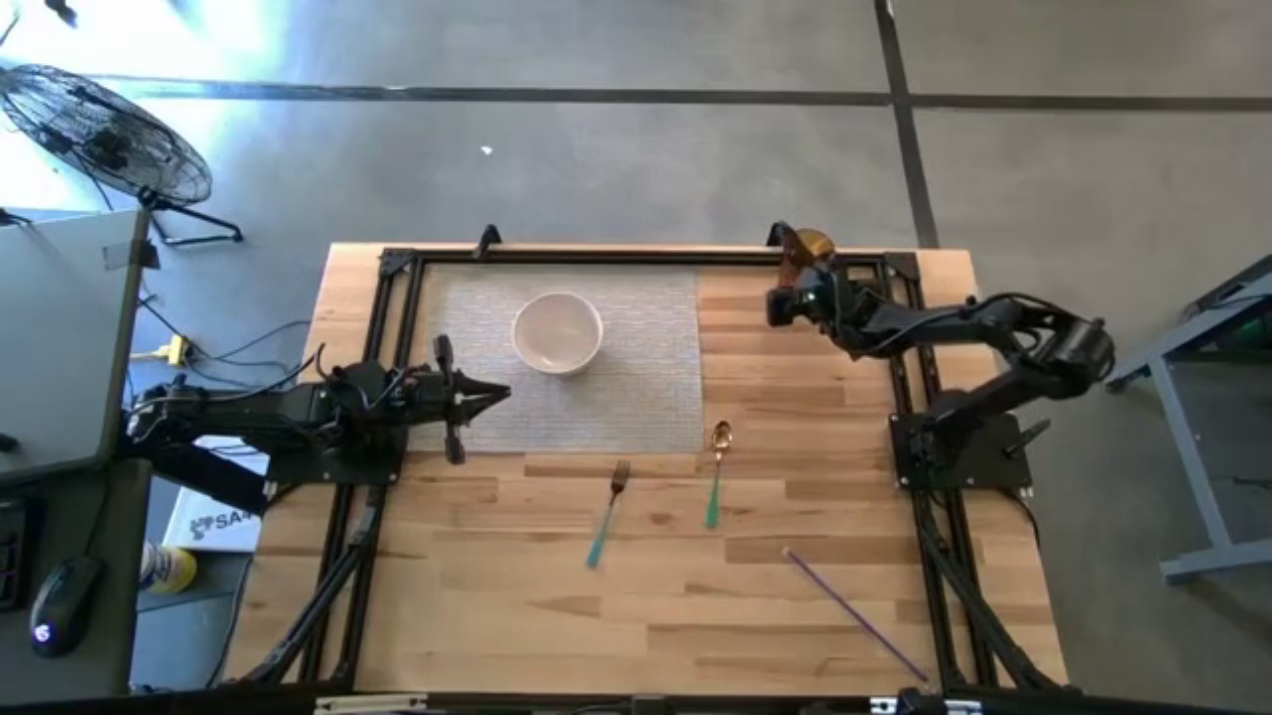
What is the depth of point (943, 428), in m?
0.906
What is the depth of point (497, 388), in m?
0.921
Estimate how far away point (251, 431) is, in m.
0.902
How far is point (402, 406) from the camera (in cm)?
87.3
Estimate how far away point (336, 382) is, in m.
0.800
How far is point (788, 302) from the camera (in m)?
1.035
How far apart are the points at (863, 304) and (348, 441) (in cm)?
76.8
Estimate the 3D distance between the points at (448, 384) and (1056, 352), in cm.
75.5
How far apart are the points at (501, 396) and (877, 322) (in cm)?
54.3
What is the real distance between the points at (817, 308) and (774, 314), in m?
0.117
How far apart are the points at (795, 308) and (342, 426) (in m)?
0.707
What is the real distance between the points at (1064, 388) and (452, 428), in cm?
75.8
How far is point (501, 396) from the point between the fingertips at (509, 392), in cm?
1.6
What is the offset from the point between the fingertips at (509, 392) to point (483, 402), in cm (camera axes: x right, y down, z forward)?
-3.3, 1.3, -2.3
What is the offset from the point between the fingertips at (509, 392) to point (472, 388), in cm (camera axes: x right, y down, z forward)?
-4.9, -0.7, -2.4
